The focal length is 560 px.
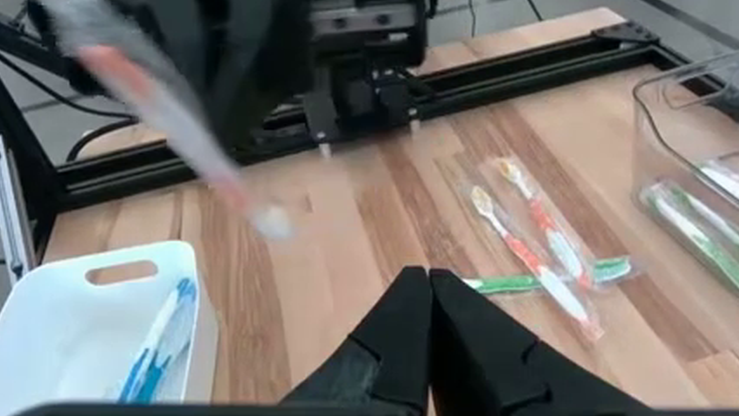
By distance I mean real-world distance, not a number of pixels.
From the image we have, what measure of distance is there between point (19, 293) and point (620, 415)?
0.48m

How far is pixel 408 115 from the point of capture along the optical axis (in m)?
0.64

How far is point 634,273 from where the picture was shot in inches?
17.62

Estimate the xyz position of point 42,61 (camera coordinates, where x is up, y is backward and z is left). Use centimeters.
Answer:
(14.0, -53.4, 31.2)

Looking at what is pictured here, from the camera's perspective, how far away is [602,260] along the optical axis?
1.520 ft

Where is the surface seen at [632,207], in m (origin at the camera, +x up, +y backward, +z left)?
(0.001, -0.504, -0.237)

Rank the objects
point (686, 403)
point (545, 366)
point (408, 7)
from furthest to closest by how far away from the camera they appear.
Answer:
point (686, 403), point (408, 7), point (545, 366)

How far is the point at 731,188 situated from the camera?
1.609ft

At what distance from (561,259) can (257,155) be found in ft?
1.16

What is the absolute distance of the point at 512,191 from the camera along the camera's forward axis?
544 millimetres

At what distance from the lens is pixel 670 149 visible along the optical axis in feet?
1.80

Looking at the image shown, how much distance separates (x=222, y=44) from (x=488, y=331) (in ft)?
0.65

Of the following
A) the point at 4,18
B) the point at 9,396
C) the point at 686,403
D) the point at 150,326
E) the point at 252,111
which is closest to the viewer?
the point at 252,111

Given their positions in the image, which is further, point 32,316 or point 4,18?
point 4,18

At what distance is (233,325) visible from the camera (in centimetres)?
47.0

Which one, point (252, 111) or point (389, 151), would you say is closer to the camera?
point (252, 111)

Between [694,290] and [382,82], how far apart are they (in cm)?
40.3

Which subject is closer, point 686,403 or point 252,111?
point 252,111

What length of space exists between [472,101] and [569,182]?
17.7 cm

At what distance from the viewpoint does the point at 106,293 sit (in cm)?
45.3

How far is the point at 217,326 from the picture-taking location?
46.1 cm

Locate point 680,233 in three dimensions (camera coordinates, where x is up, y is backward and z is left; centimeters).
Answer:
(-2.1, -46.3, -25.8)

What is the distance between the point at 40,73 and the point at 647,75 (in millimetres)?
672
